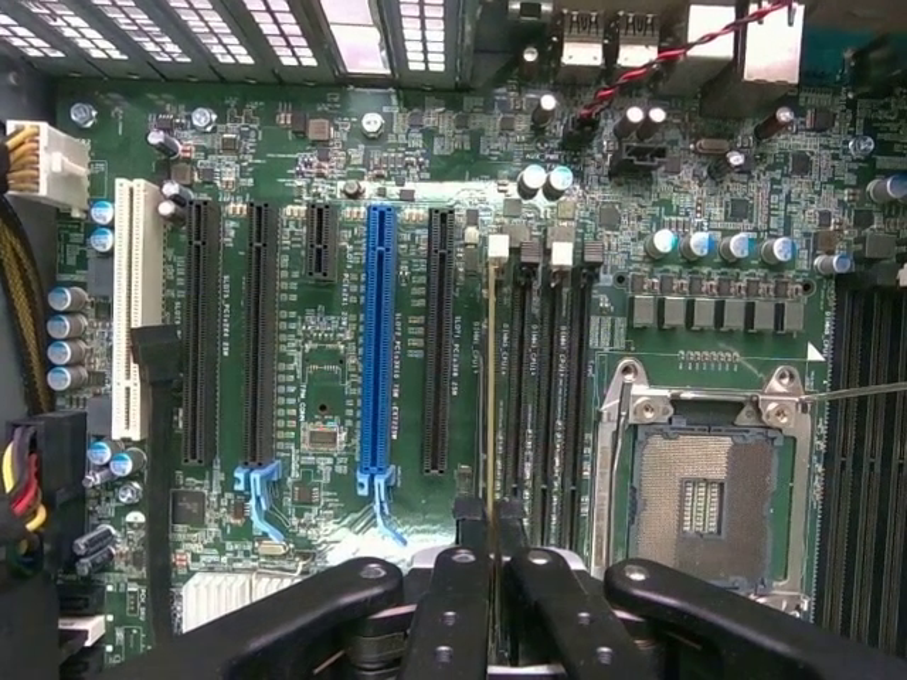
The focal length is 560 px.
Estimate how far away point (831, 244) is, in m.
0.19
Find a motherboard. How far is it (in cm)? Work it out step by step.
Position in the image: (430, 303)
Opposite edges: (64, 371), (827, 376)
Apparent size = sqrt((827 - 64)^2 + (376 - 371)^2) = 763 px
Physical size ≈ 26.7 cm
Distance = focal length * physical size / apparent size = 560 * 26.7 / 763 = 19.6 cm
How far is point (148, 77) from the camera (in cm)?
19.0
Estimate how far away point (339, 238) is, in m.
0.20
